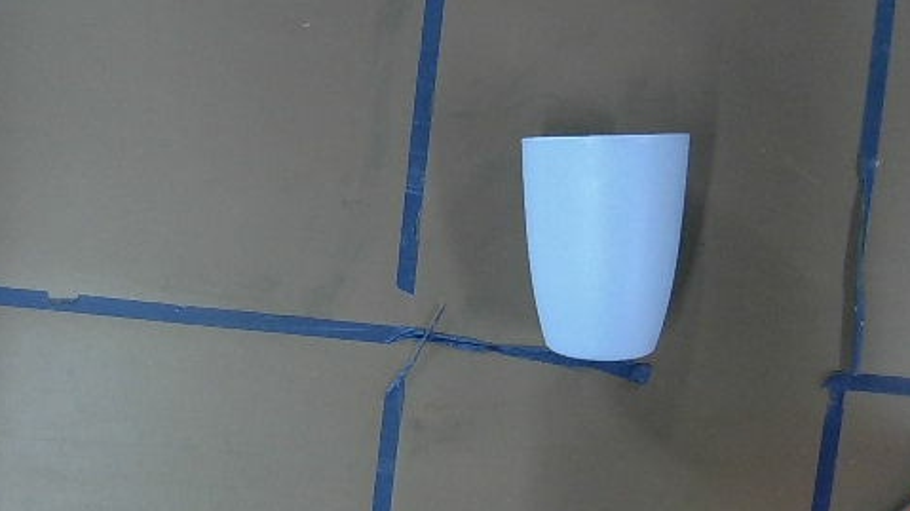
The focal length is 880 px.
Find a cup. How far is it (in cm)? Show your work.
Location: (603, 192)
Edge pixels: (606, 135), (606, 359)
Size in the image = 359 - 135 = 224 px
True size ≈ 10.5 cm
Depth = focal length · true size / size in the image = 880 · 10.5 / 224 = 41.2 cm
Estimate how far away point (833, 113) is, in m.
0.463
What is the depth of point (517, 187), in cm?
46.6
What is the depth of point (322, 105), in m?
0.463
